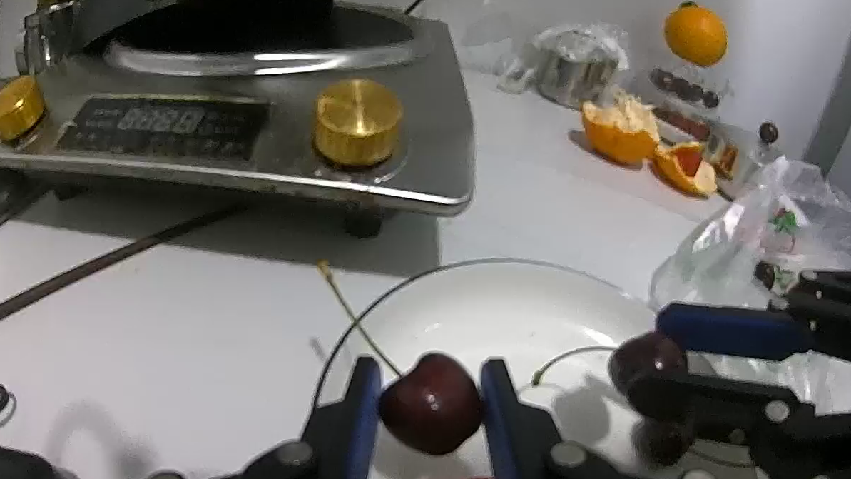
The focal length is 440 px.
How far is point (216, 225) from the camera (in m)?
0.24
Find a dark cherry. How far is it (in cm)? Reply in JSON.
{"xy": [429, 404], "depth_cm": 10.4}
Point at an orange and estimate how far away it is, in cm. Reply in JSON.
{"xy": [695, 35], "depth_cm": 45.2}
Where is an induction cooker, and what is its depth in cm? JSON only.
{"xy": [232, 124], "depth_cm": 19.4}
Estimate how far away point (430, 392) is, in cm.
10.5
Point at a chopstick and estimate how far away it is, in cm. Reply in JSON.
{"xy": [101, 263], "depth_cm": 19.8}
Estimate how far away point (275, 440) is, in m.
0.15
